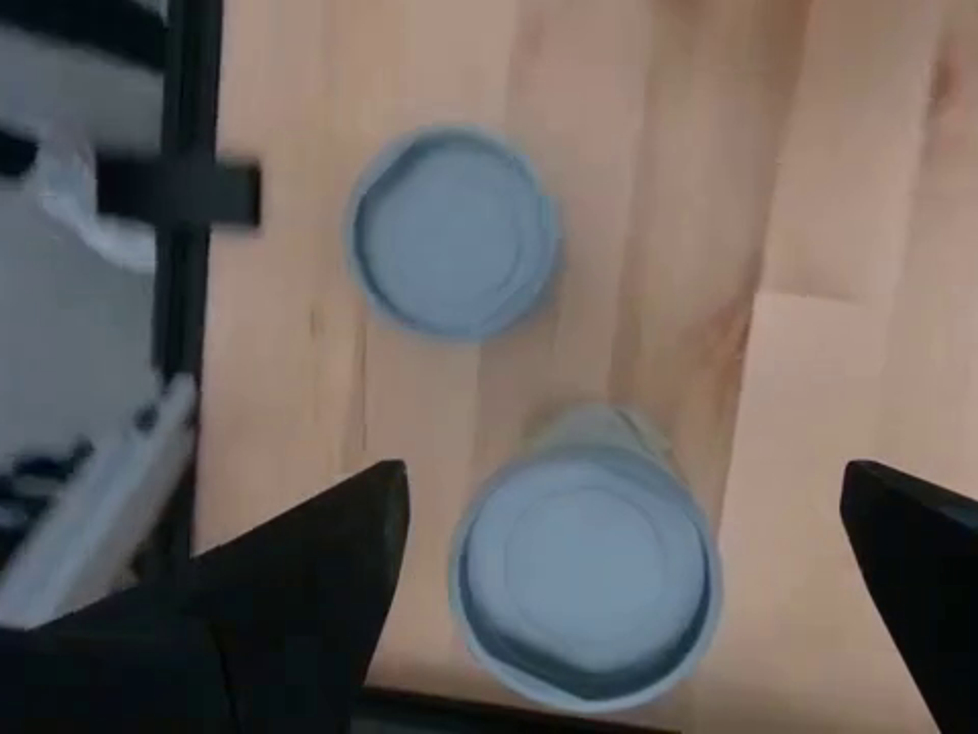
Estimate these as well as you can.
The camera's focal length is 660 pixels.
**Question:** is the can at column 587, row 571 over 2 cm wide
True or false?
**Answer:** True.

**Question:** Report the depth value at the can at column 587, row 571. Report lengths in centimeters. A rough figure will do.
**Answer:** 16

